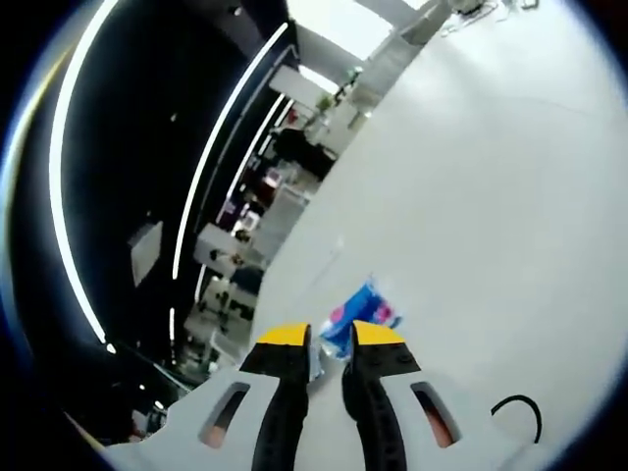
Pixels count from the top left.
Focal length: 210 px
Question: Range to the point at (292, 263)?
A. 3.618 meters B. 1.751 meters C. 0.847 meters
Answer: C. 0.847 meters

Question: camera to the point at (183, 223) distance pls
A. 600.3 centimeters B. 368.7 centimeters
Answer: B. 368.7 centimeters

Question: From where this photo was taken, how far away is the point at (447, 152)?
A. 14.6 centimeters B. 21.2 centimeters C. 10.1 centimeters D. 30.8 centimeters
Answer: D. 30.8 centimeters

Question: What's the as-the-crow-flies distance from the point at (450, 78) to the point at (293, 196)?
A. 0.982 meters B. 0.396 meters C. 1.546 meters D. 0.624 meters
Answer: A. 0.982 meters

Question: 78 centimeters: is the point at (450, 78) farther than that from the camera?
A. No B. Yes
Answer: A. No

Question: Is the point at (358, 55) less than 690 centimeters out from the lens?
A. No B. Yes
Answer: B. Yes

